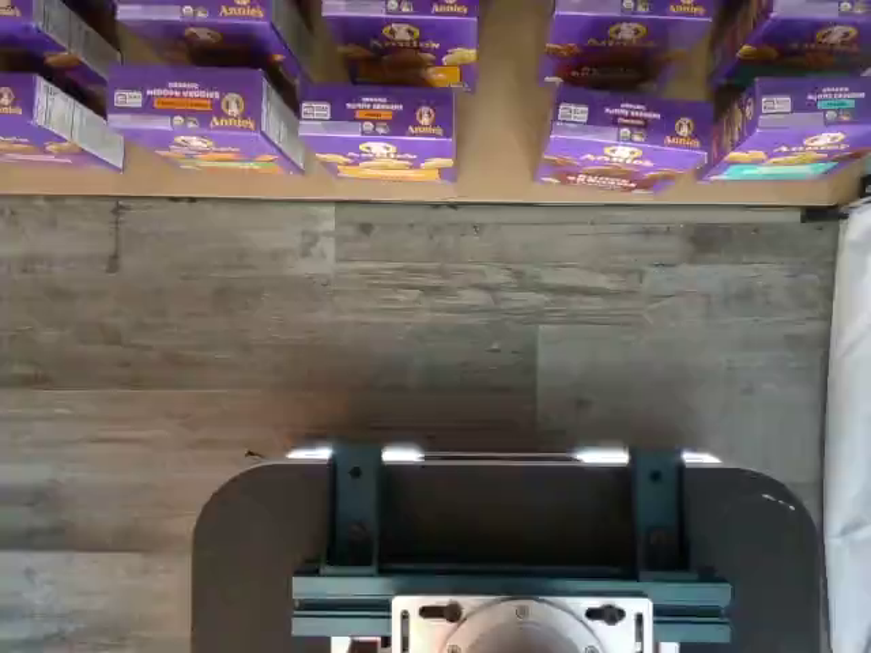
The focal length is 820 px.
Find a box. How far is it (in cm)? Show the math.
Position in the image: (368, 132)
Opposite edges: (301, 133), (453, 133)
Apparent size = 453 − 301 = 152 px
Physical size ≈ 13.6 cm
Depth = focal length × physical size / apparent size = 820 × 13.6 / 152 = 73.4 cm
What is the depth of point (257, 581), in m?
0.659
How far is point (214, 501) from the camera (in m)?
0.664
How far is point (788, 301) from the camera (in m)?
0.978
